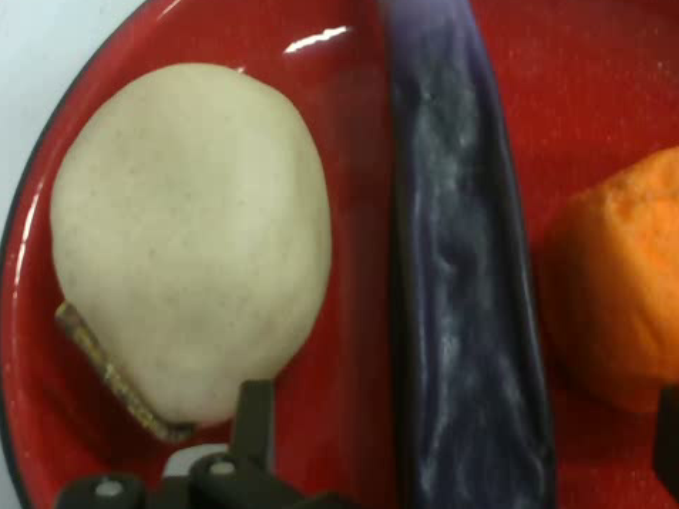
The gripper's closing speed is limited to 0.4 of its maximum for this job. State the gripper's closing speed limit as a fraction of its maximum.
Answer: The closing speed limit is 0.4 of the maximum.
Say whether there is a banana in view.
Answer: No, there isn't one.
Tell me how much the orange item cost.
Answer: Can't tell from the photo.
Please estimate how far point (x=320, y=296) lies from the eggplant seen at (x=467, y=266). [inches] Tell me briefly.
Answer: I'd say 1.5 in.
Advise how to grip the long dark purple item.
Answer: Close the jaws gently across its narrow width near the middle so it isn't crushed.
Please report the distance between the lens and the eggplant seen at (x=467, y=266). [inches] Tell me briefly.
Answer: The depth is 8.1 in.
